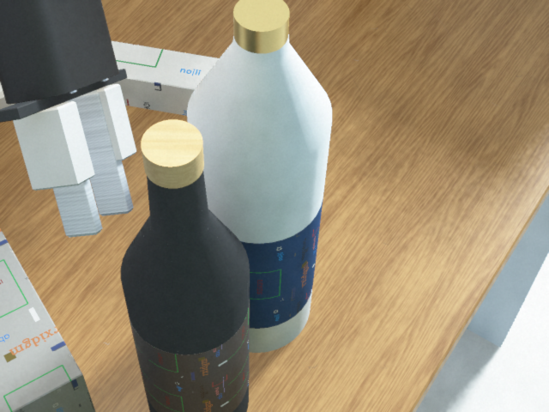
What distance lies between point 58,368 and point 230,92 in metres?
0.242

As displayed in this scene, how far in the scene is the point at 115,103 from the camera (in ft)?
1.680

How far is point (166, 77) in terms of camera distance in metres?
0.817

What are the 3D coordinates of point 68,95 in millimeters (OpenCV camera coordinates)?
(-112, -60, 481)

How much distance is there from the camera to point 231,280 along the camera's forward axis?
1.648 ft

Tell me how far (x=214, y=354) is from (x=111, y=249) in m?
0.242

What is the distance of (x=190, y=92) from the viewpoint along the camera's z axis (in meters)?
0.814

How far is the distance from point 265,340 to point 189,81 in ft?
0.873

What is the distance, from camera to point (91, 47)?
0.484 m

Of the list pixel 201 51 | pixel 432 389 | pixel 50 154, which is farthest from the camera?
pixel 432 389

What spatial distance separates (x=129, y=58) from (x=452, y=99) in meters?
0.313

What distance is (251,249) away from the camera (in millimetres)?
577

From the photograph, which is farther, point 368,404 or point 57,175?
point 368,404

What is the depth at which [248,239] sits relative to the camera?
1.867ft

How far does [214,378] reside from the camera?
1.848 feet

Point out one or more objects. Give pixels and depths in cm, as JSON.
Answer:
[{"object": "bottle", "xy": [267, 164], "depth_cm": 50.8}]

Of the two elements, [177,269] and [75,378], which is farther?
[75,378]

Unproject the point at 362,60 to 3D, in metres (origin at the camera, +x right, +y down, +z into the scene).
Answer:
(0.089, -0.147, 0.892)
